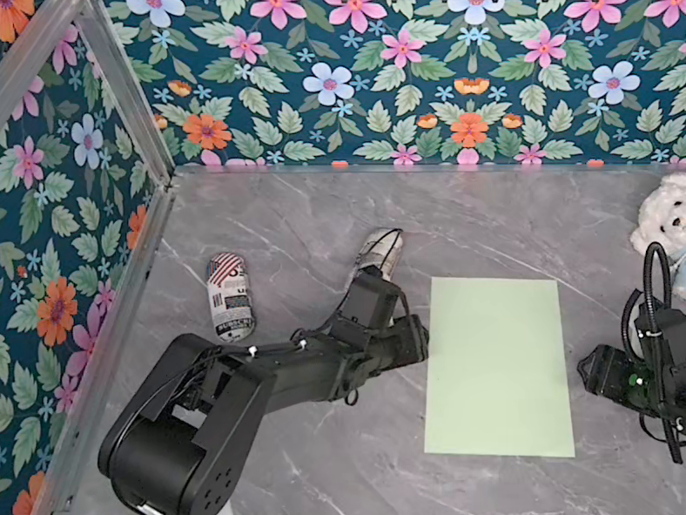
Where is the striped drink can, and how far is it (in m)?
(233, 313), 0.990 m
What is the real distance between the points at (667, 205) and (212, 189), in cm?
82.3
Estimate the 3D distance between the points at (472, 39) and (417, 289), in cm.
42.2
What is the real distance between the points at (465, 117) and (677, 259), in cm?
44.4
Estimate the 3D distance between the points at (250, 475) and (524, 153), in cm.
74.1
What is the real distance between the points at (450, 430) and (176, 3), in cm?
77.1
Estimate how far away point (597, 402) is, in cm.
93.2
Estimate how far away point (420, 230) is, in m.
1.132
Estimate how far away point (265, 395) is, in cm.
51.0
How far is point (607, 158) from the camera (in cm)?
124.2
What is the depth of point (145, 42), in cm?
105.2
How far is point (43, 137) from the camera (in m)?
0.922
